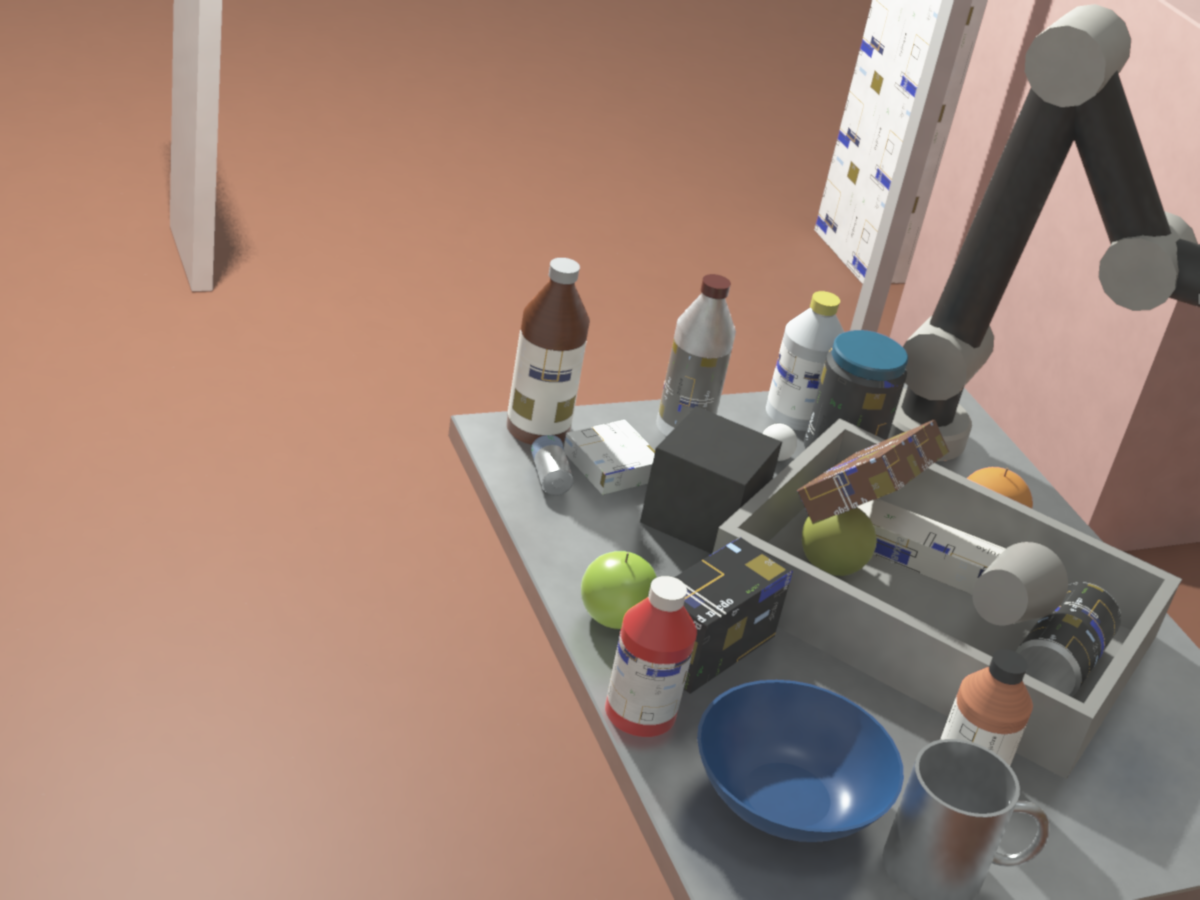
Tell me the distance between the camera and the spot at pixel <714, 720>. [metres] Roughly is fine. 1.5 m
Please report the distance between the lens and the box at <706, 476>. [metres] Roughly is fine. 1.7 m
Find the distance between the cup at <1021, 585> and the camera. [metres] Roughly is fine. 1.6 m
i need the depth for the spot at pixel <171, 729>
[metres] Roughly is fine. 2.4 m
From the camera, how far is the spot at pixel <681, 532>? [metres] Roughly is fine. 1.8 m
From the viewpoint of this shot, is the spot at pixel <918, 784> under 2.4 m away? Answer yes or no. yes
